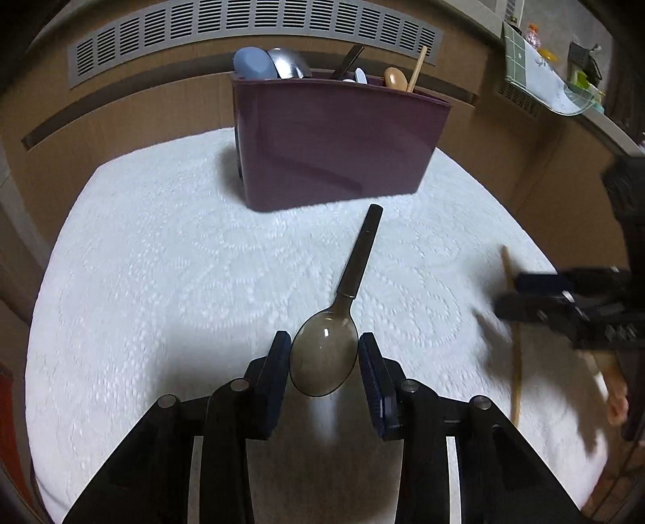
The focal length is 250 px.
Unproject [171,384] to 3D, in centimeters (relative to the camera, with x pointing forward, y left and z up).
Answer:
(10.3, 8.0, -5.9)

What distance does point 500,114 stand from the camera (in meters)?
0.399

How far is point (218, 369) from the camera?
11.4 cm

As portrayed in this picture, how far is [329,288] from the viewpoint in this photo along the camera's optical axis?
154 millimetres

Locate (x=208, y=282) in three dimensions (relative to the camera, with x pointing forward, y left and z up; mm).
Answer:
(144, 72, -7)

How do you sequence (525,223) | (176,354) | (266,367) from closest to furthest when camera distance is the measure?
1. (266,367)
2. (176,354)
3. (525,223)

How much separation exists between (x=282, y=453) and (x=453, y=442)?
9.2 cm

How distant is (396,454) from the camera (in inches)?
3.77

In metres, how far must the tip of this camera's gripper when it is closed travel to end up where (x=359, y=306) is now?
0.032

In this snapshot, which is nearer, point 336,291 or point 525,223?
point 336,291

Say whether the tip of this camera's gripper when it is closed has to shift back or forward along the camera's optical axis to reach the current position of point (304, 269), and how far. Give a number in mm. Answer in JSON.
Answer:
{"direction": "forward", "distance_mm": 30}

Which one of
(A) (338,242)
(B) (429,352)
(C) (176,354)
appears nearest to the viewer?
(C) (176,354)

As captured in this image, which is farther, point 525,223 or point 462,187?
point 525,223

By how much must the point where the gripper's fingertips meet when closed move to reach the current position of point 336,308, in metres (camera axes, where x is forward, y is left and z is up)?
(0.006, -0.008, 0.014)

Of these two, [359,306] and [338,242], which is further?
[338,242]

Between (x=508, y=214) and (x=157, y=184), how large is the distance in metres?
0.428

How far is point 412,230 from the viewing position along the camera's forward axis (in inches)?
7.93

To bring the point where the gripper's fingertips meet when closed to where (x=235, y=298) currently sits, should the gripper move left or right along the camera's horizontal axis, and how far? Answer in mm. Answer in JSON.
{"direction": "left", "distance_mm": 52}

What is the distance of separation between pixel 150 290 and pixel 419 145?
0.790 ft

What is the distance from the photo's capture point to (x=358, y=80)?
0.181m

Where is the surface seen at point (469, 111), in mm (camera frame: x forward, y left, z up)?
(384, -318, 349)

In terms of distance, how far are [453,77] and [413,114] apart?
0.341 meters

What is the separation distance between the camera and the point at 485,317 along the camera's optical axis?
15.5 cm

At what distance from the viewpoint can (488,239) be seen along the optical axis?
21.5 cm

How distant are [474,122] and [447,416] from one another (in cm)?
60.0

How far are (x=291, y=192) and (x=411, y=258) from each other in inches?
4.12

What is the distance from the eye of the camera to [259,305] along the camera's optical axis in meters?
0.140
